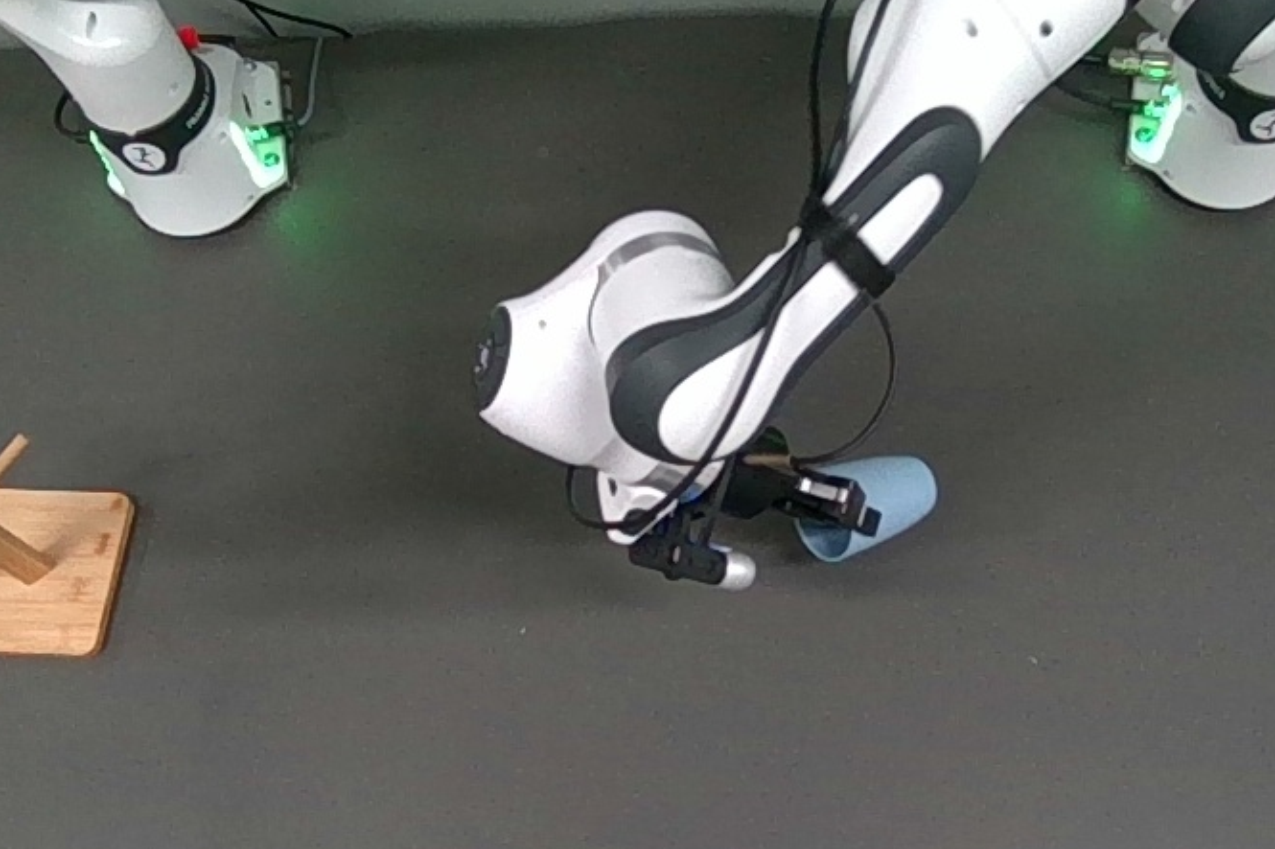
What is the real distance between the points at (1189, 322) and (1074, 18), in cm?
59.3
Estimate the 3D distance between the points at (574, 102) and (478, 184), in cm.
13.5
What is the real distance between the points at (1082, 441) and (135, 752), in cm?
88.5
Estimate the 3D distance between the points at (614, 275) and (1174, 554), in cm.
61.1
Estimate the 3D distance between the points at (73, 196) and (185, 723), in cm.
59.6
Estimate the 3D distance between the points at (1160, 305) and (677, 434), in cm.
68.6
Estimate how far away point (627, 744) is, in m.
1.069
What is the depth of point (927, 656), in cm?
108.3
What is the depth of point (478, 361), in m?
0.804
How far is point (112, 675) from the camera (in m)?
1.105
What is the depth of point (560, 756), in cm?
106.7
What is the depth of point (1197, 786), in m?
1.030
